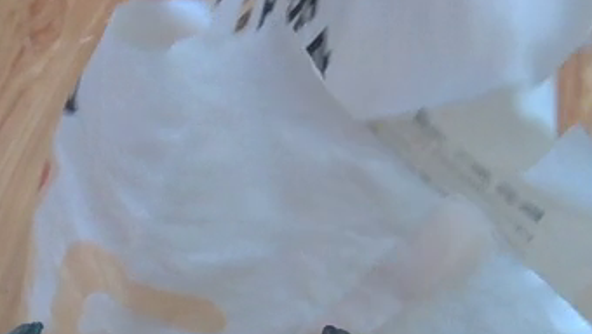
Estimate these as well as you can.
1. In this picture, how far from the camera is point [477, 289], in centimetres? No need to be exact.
13
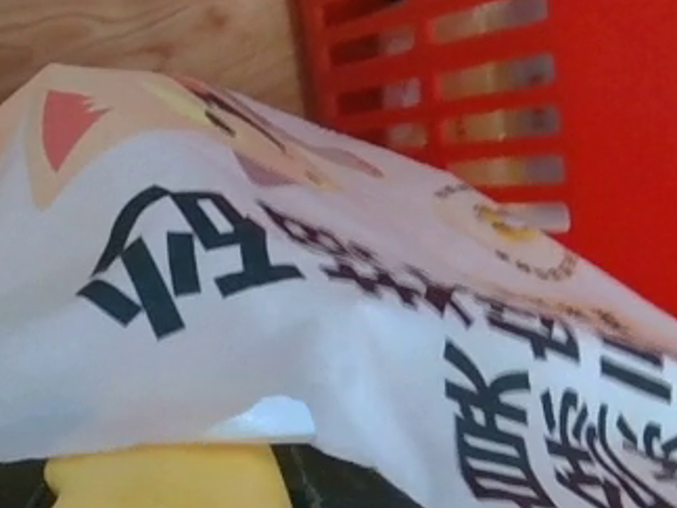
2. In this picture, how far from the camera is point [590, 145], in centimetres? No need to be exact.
28
